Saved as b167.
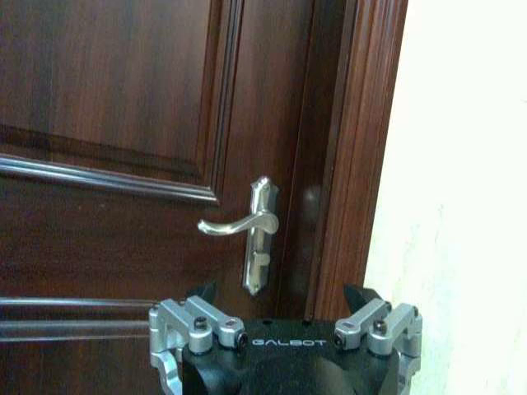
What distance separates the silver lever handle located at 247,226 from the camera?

approximately 378 millimeters

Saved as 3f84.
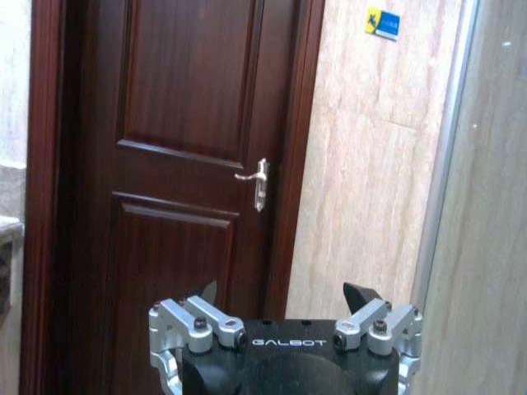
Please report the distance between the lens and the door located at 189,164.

approximately 931 millimeters

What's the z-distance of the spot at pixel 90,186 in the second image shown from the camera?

approximately 882 millimeters

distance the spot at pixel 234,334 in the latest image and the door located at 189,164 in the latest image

approximately 861 millimeters

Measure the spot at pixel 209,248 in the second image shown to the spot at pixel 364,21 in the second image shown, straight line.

approximately 803 millimeters

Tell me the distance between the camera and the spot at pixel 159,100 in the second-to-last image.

approximately 369 millimeters

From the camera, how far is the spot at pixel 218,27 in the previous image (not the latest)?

approximately 382 millimeters

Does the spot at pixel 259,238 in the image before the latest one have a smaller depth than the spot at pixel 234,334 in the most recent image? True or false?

false

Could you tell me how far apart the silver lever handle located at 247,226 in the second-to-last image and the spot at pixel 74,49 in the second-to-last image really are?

approximately 277 millimeters

